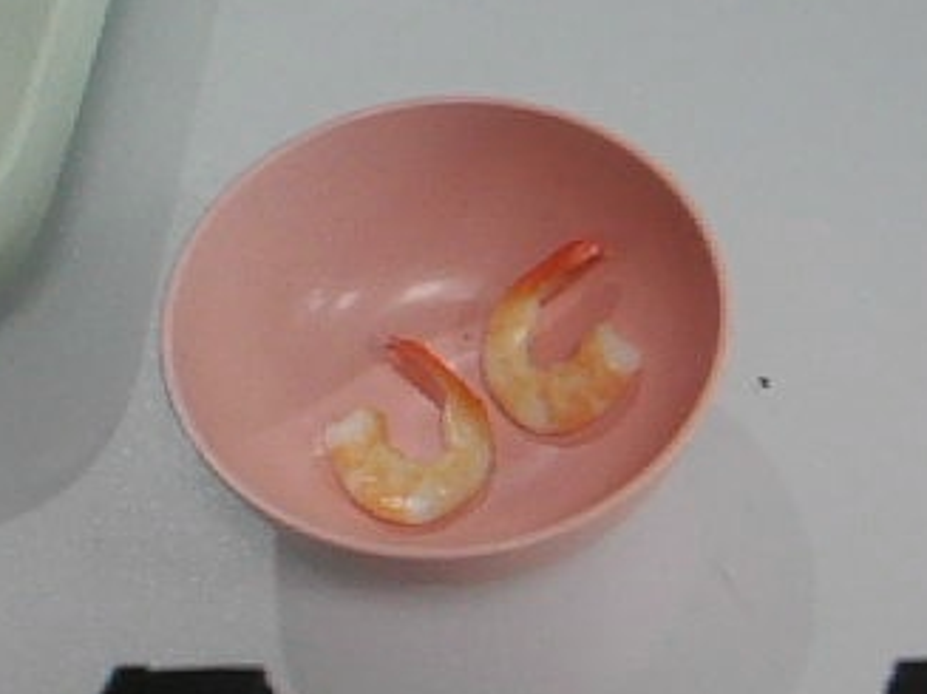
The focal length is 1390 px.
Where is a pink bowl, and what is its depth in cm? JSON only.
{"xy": [384, 225], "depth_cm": 37.6}
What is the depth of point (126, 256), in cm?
41.5
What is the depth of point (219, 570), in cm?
36.0
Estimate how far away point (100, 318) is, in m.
0.40
